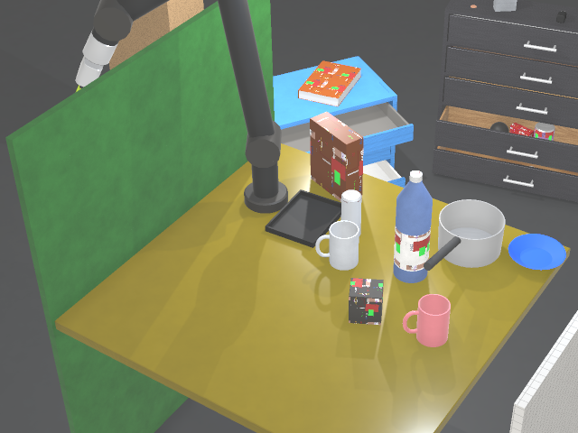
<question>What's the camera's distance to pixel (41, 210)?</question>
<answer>Approx. 8.2 ft</answer>
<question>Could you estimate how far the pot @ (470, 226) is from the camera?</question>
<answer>Approx. 9.6 ft</answer>
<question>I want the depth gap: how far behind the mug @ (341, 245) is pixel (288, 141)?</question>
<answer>Approx. 3.6 ft</answer>
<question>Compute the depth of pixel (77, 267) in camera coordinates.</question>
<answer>Approx. 8.8 ft</answer>
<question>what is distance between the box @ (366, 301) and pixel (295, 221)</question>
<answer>Approx. 1.5 ft</answer>
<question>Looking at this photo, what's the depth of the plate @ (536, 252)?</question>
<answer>Approx. 9.3 ft</answer>
